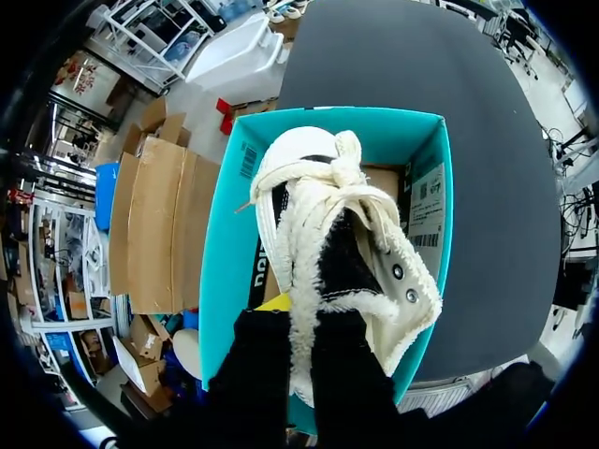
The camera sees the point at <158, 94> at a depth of 203 centimetres.
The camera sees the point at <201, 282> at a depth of 18 centimetres.
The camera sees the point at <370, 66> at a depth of 31 centimetres.
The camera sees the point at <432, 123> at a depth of 14 centimetres.
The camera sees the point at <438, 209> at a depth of 15 centimetres.
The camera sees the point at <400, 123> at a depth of 16 centimetres.
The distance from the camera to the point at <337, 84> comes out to 33 centimetres.
